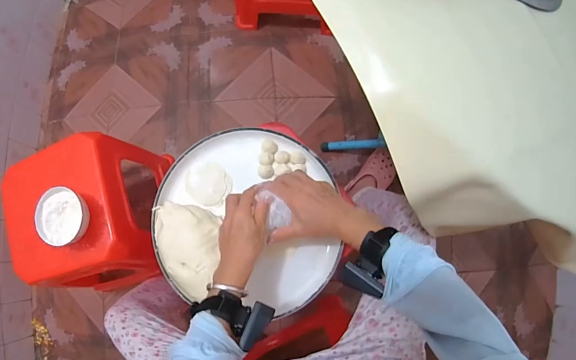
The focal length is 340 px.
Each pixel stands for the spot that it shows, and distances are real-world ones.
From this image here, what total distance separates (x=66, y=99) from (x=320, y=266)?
3.858 feet

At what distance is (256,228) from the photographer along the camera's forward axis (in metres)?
0.473

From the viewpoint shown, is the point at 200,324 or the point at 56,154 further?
the point at 56,154

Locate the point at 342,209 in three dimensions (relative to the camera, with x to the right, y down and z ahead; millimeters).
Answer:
(76, 39, 467)

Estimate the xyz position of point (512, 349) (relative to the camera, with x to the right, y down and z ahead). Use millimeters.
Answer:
(242, 154, 264)

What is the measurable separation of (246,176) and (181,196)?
0.392 feet

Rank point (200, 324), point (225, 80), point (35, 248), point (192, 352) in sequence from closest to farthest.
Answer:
1. point (192, 352)
2. point (200, 324)
3. point (35, 248)
4. point (225, 80)

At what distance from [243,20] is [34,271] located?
42.38 inches

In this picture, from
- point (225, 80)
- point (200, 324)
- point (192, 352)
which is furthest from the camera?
point (225, 80)

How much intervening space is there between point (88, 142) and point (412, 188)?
605 mm

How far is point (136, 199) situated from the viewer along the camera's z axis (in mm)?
955

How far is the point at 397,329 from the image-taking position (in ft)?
1.694

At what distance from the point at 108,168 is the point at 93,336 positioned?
0.743 meters

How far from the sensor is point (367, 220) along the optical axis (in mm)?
464

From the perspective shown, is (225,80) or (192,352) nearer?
(192,352)

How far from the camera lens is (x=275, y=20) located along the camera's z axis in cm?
122.0

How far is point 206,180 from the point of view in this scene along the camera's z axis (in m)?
0.592

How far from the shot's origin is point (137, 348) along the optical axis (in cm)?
50.9

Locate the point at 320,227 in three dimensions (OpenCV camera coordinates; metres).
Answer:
(0.046, 0.065, 0.477)

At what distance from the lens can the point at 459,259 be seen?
1.098 metres

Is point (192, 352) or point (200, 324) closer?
point (192, 352)

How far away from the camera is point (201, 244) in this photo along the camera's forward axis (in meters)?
0.527

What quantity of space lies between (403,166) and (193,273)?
0.354 m
